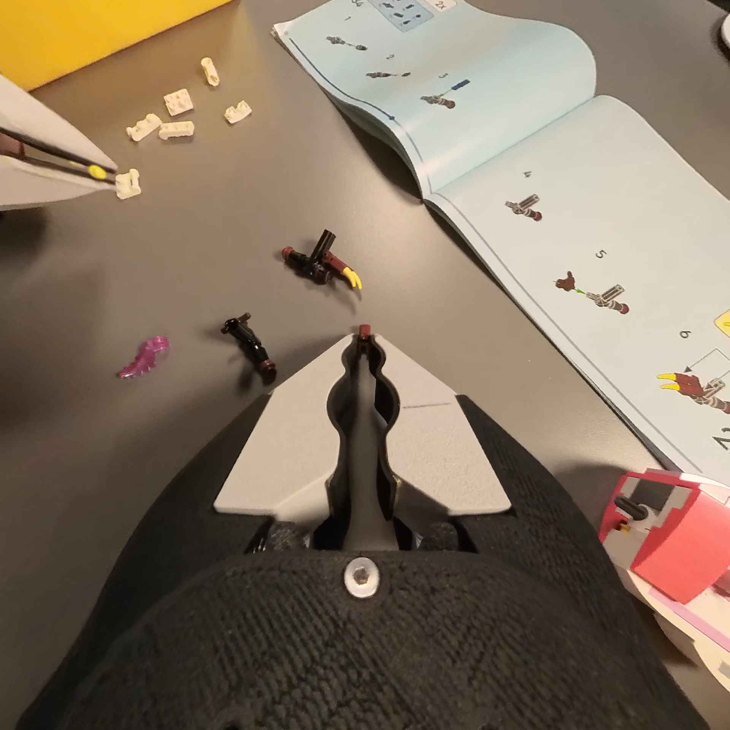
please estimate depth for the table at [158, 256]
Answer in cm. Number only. 17.9
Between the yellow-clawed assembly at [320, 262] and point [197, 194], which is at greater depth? point [197, 194]
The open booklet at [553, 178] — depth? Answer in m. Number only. 0.169
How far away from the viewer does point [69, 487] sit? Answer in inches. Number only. 5.7
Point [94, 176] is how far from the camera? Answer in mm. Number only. 117
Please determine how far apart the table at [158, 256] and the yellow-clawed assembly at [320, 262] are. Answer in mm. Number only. 99
